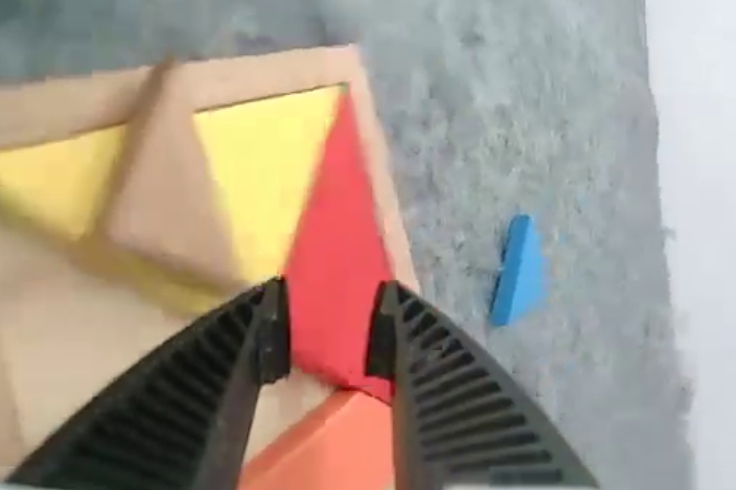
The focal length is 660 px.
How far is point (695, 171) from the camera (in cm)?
44.1
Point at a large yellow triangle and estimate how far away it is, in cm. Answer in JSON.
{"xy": [262, 143], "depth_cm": 15.7}
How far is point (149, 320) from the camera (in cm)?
13.4
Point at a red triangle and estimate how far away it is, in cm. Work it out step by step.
Location: (336, 263)
Edge pixels: (337, 383), (340, 97)
Apparent size = sqrt((340 - 337)^2 + (383 - 97)^2) = 286 px
Actual size: about 7.6 cm
Depth = focal length * actual size / apparent size = 660 * 7.6 / 286 = 17.5 cm
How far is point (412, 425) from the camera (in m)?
0.089
